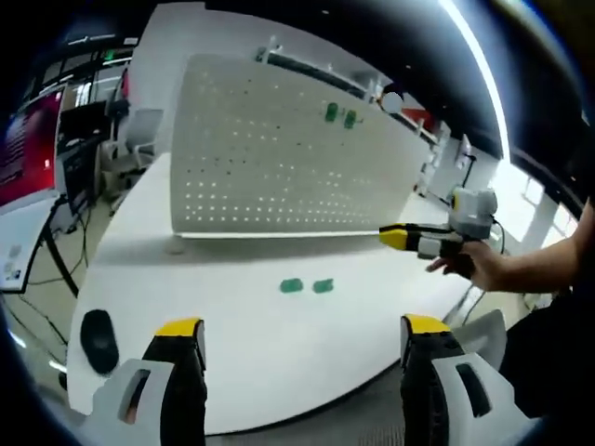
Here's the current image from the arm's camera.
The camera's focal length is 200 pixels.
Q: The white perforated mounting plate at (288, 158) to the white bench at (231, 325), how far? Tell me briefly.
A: It's about 32.5 centimetres.
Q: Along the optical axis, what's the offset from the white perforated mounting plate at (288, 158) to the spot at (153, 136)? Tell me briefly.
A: 95.8 centimetres behind.
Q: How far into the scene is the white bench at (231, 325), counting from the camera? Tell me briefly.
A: Depth: 25.9 centimetres.
